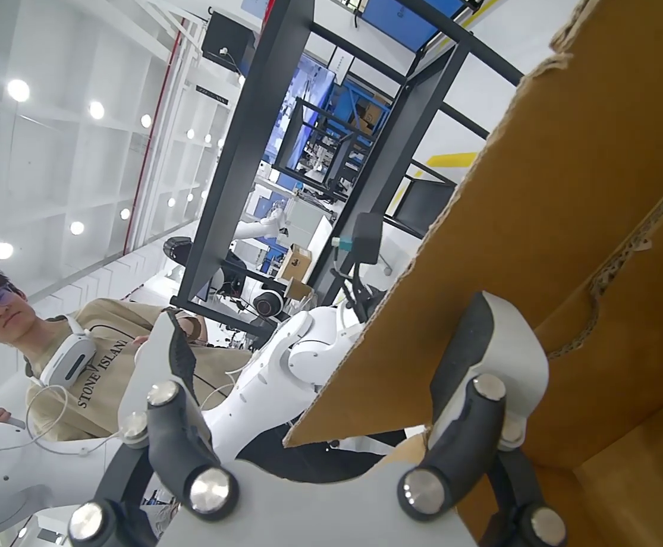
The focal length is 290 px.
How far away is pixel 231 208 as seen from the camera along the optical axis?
74.8cm

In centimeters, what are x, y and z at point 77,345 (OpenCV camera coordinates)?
(-71.2, 20.6, 76.9)

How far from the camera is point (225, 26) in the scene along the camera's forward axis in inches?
114.10

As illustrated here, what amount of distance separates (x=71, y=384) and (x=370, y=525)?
1.059m

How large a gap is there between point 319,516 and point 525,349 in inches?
2.63

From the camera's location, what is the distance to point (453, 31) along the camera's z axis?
53.0 cm

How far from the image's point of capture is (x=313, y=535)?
54mm

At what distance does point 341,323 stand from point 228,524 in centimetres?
31.3

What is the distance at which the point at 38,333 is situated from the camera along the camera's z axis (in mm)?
797

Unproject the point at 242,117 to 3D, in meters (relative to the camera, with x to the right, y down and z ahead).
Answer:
(-0.177, -0.296, 0.560)

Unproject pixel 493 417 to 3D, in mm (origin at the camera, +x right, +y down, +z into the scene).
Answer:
(38, 35, 68)

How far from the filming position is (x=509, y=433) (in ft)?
0.244

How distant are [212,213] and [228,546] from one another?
636mm

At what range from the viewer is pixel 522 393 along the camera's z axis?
0.248 ft

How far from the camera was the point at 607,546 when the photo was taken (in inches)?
6.94

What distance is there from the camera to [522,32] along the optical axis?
1.834 metres
